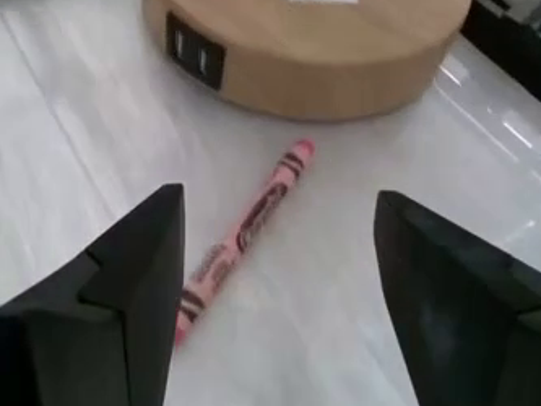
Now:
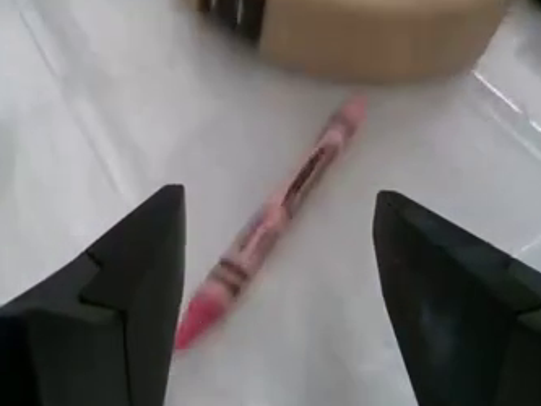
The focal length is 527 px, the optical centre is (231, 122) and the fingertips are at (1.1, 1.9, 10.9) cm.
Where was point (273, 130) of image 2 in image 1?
[233, 166]
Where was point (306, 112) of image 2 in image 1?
[262, 150]
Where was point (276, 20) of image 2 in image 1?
[235, 70]
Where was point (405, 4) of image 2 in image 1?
[350, 55]
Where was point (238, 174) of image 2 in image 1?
[201, 210]
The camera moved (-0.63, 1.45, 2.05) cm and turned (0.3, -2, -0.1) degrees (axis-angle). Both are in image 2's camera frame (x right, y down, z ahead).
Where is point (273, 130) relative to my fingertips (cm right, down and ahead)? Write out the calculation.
Match in image 1: (233, 166)
Lens distortion: small
Corrected for the turn = (233, 166) rotated by (-0.3, 2, 0.1) degrees = (251, 169)
Parallax in y = 169 - 130 = 39 px
Pixels from centre = 169 - 122 = 47 px
Depth = (focal length × move down - pixels from centre × move ahead) / parallax = (527 × 1.45 - 47 × 2.05) / 39 = (764.15 - 96.35) / 39 = 667.8 / 39 = 17.1 cm
Right of the camera = (x - centre x) × depth / focal length = (273 - 231) × 17.1 / 527 = 1.4 cm
Down from the camera = (y - centre y) × depth / focal length = (130 - 122) × 17.1 / 527 = 0.3 cm
Offset = (right, down, depth) - fingertips = (1.4, 0.3, 17.1) - (1.1, 1.9, 10.9) = (0.3, -1.6, 6.2) cm
Between the fingers? no
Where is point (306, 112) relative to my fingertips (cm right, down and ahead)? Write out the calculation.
Match in image 1: (262, 150)
Lens distortion: small
Corrected for the turn = (262, 150) rotated by (-0.3, 2, 0.1) degrees = (280, 153)
Parallax in y = 153 - 112 = 41 px
Pixels from centre = 153 - 122 = 31 px
Depth = (focal length × move down - pixels from centre × move ahead) / parallax = (527 × 1.45 - 31 × 2.05) / 41 = (764.15 - 63.55) / 41 = 700.6 / 41 = 17.1 cm
Right of the camera = (x - centre x) × depth / focal length = (306 - 231) × 17.1 / 527 = 2.4 cm
Down from the camera = (y - centre y) × depth / focal length = (112 - 122) × 17.1 / 527 = -0.3 cm
Offset = (right, down, depth) - fingertips = (2.4, -0.3, 17.1) - (1.1, 1.9, 10.9) = (1.3, -2.2, 6.2) cm
Between the fingers? no
